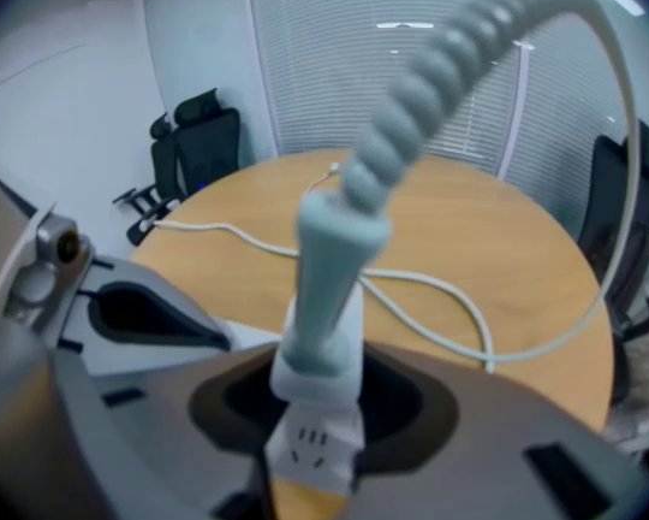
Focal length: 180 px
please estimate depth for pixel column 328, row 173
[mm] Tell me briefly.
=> I'd say 428 mm.
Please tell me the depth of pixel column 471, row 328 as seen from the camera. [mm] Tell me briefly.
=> Its depth is about 135 mm.
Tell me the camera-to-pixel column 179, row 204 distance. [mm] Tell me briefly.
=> It's about 1130 mm away.
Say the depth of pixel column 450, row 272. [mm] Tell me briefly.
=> Approximately 185 mm.
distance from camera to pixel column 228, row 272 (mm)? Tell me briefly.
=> 215 mm or so.
